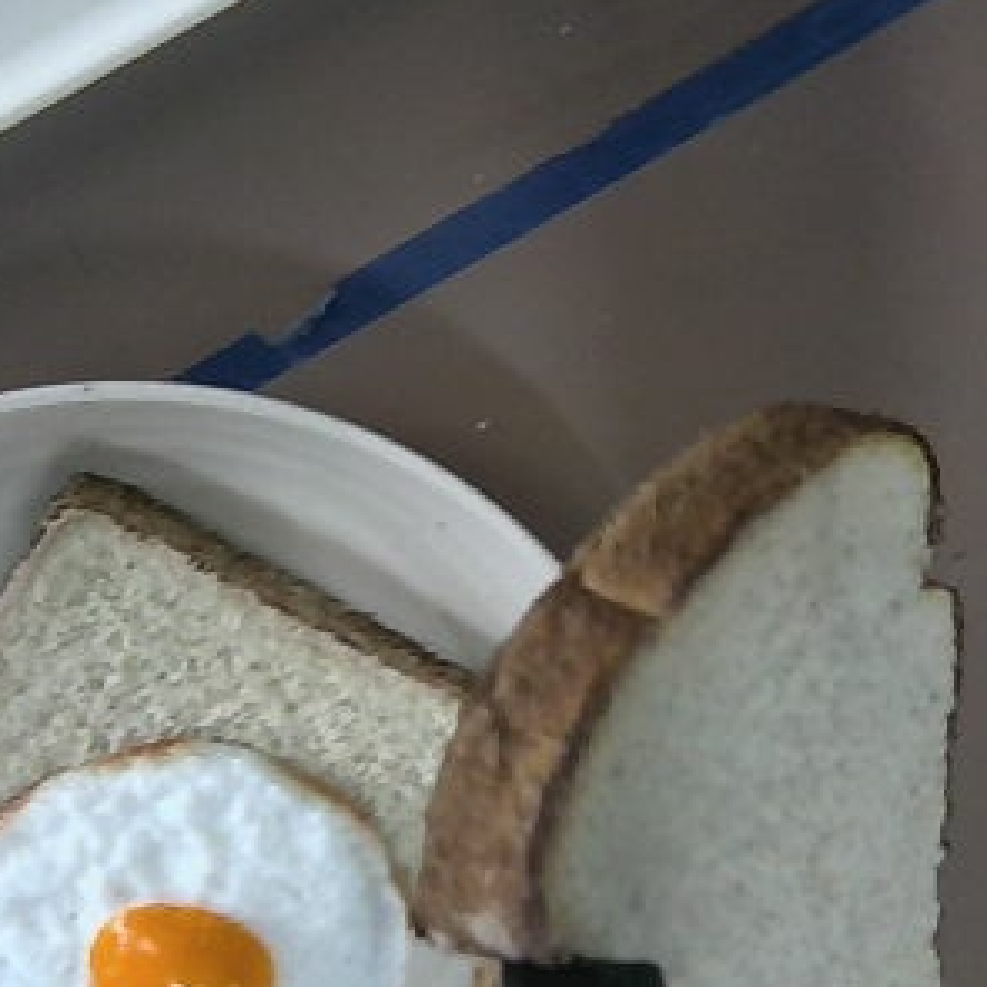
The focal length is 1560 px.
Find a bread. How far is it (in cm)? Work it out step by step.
Position in the image: (694, 781)
Endpoints: (665, 972), (806, 407)
Span in the image = √((806 − 665)² + (972 − 407)²) = 582 px
True span ≈ 6.1 cm
Distance = focal length × true span / span in the image = 1560 × 6.1 / 582 = 16.4 cm
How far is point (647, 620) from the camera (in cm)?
15.1
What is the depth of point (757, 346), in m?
0.296
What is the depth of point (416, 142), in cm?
27.7
